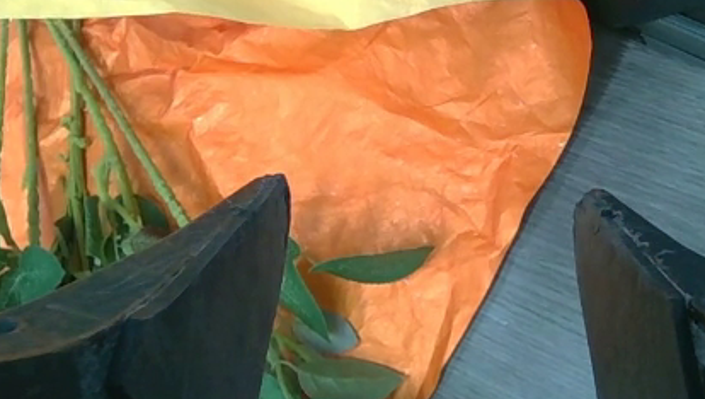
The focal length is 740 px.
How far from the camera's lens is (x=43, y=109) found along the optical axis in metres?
0.430

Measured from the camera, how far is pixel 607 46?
0.282 metres

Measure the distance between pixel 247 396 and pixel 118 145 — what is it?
0.963ft

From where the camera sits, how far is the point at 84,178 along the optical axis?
16.06 inches

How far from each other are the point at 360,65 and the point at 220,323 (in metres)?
0.217

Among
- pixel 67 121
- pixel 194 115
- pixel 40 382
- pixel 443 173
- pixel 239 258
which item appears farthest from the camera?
pixel 67 121

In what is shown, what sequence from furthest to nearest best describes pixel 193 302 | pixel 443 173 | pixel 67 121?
1. pixel 67 121
2. pixel 443 173
3. pixel 193 302

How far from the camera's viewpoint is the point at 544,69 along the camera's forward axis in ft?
0.840

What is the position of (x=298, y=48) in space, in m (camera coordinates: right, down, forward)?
(-0.023, -0.068, 0.329)

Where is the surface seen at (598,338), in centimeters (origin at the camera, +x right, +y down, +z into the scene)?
(4.3, 2.4, 12.6)

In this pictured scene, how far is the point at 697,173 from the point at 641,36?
5.8cm

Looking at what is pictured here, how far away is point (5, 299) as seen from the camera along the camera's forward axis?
1.267 feet

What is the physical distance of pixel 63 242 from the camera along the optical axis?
39.8 cm

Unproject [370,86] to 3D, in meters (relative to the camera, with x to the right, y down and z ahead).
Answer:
(0.008, -0.050, 0.319)

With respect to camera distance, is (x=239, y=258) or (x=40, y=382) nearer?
(x=40, y=382)

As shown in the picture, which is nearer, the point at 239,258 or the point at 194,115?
the point at 239,258

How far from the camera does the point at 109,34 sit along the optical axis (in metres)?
0.410

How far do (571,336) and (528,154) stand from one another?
0.072 metres

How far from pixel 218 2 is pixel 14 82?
26.0 centimetres

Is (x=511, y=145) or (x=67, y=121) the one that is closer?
(x=511, y=145)

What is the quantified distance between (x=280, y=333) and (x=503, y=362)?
96 mm

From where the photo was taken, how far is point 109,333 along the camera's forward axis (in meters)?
0.080

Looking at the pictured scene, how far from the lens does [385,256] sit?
31.2 centimetres
